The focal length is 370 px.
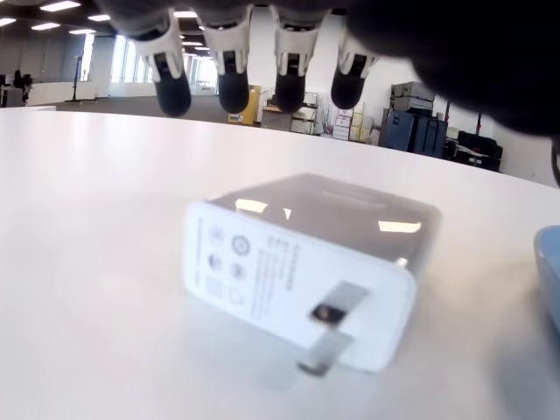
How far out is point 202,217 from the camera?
0.310 ft

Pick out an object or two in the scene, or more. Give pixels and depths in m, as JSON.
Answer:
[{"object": "white charger", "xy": [306, 267], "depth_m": 0.085}]

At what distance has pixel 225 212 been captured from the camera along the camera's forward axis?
0.300 ft

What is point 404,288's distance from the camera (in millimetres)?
75

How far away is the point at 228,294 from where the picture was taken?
0.326ft

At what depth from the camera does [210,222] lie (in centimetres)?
9.4

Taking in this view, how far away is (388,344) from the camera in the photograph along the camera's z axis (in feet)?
0.27

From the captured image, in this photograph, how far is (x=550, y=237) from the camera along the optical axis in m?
0.13
